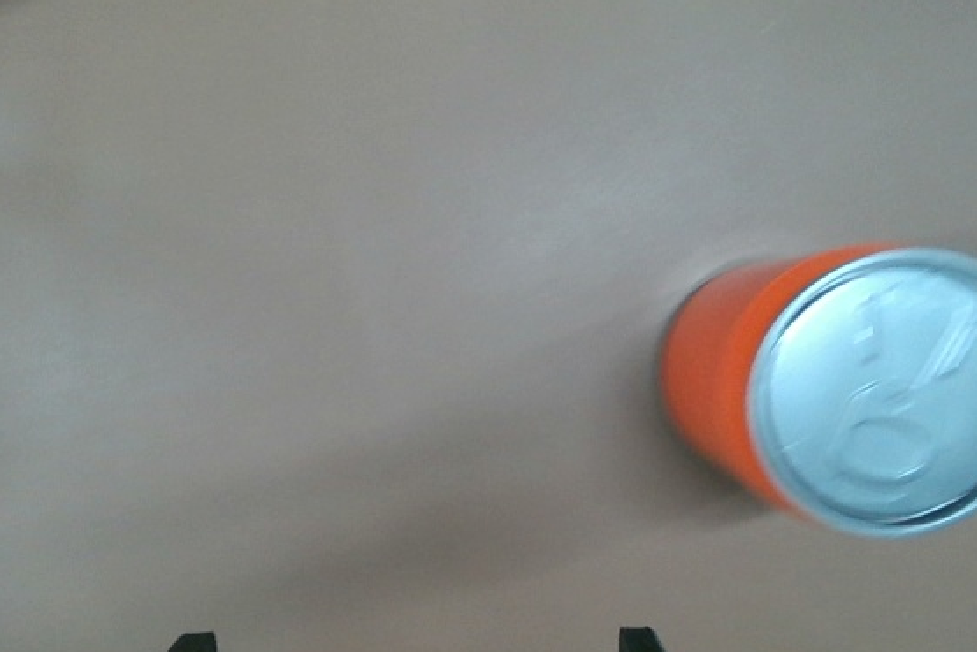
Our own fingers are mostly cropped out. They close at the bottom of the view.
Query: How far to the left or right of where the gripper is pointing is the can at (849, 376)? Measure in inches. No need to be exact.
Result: Roughly 9in to the right for the can at (849, 376).
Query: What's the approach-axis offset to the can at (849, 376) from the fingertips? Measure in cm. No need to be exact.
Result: 23cm or so.
